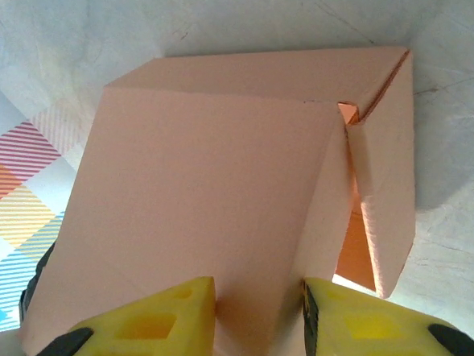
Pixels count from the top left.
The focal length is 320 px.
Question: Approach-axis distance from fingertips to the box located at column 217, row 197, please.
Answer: 26 mm

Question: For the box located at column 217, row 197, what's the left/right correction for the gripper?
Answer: left 14 mm

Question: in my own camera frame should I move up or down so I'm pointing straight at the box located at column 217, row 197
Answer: up

